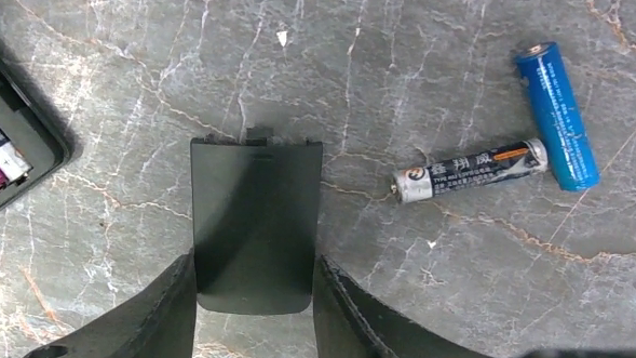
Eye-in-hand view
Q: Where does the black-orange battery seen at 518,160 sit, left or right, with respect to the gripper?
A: right
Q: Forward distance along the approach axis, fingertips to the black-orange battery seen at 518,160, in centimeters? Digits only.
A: 1.1
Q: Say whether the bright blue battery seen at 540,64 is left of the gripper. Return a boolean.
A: false
